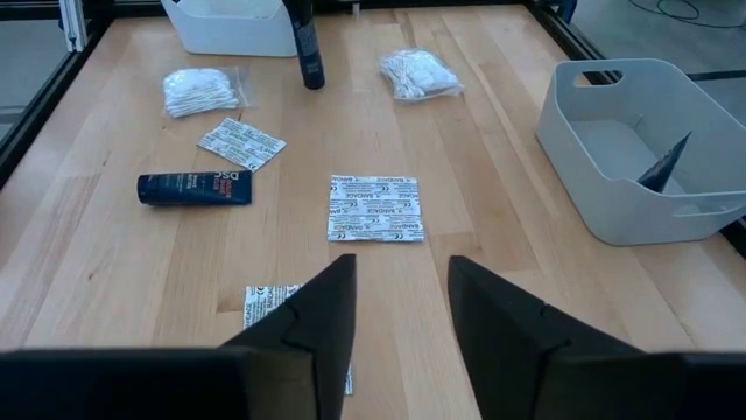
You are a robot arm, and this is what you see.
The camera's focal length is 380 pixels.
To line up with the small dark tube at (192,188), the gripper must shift left.
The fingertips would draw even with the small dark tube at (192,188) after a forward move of 25 centimeters.
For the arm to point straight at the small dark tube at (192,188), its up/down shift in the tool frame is 5 centimeters down.
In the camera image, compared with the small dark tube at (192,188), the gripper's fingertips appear lower.
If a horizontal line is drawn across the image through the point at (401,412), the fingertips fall above it.
